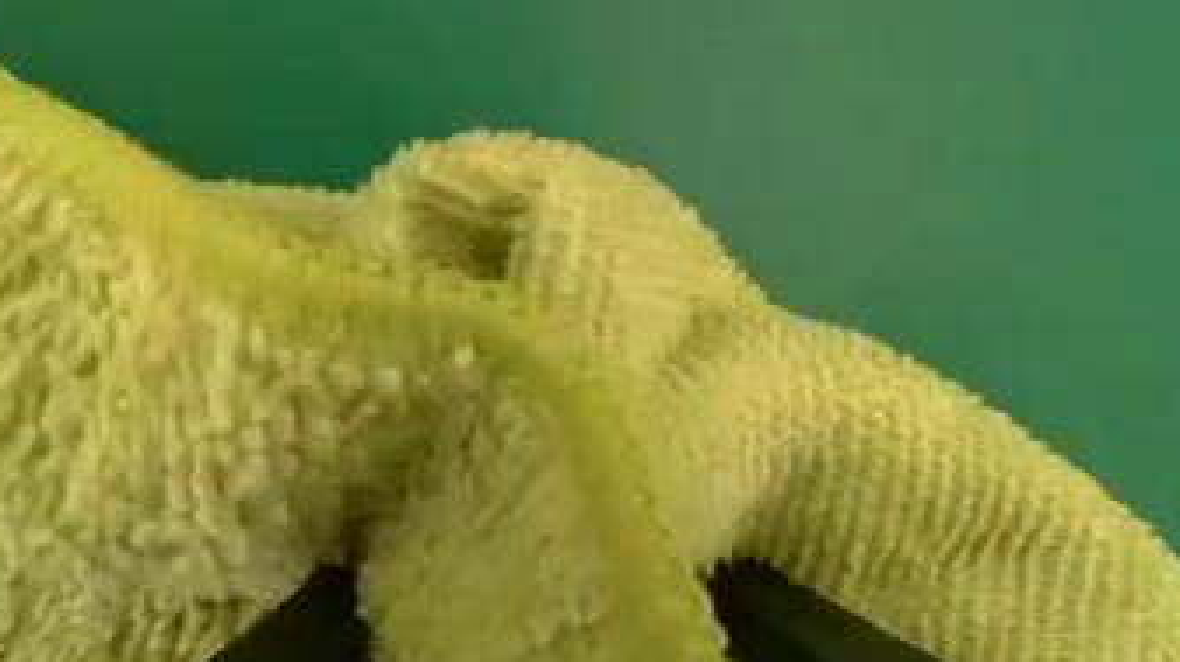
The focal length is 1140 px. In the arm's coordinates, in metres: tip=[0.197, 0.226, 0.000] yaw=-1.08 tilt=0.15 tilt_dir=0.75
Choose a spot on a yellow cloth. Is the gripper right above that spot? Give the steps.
Yellow cloth: at (33, 432)
Where the gripper would land: (560, 629)
Gap right in the image ≈ -0.042 m
Gap up in the image ≈ 0.023 m
Image right, in the arm's axes = (cos(yaw), sin(yaw)) = (cos(-1.08), sin(-1.08)) = (0.471, -0.882)
Image up, in the arm's axes = (-sin(yaw), cos(yaw)) = (0.882, 0.471)
Move = gap right × image right + gap up × image up = -0.042 × (0.471, -0.882) + 0.023 × (0.882, 0.471) = (0.001, 0.048) m
Goal = tip + move = (0.197, 0.226) + (0.001, 0.048) = (0.198, 0.274) m
Length of the move = √(0.001² + 0.048²) = 0.048 m
Lined up (within 0.02 m)? 0.048 ≥ 0.02, so no
